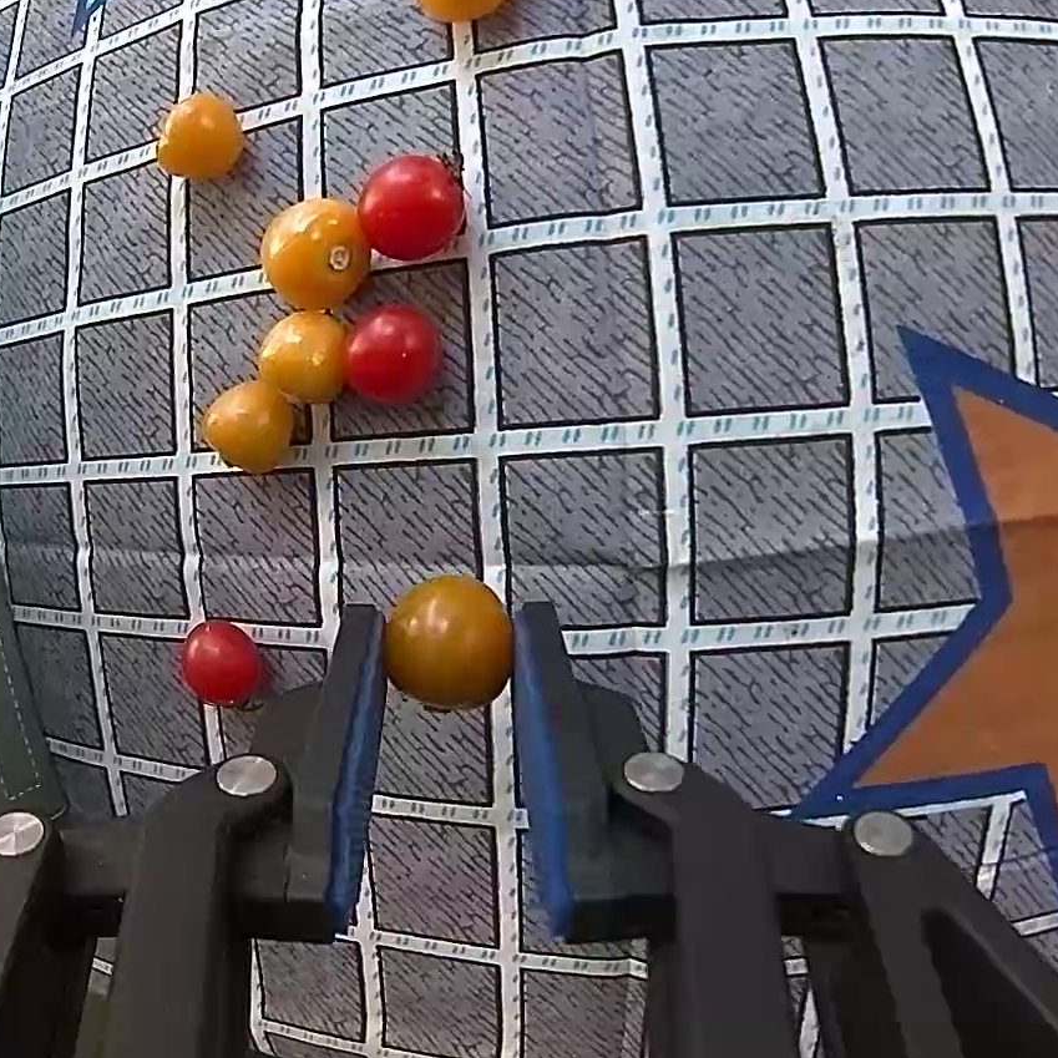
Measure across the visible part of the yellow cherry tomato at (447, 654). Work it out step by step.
True span ≈ 2.2 cm
Endpoints: (447, 575), (447, 710)
Span in the image = 710 − 575 = 135 px
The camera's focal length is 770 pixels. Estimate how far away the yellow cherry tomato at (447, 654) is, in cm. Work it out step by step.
Distance = focal length × true span ÷ span in the image = 770 × 2.2 ÷ 135 = 12.5 cm
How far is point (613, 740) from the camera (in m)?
0.086
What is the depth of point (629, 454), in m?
0.152
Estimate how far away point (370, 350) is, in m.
0.154
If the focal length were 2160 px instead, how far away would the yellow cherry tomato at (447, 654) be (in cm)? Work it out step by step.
Distance = focal length × true span ÷ span in the image = 2160 × 2.2 ÷ 135 = 35.2 cm
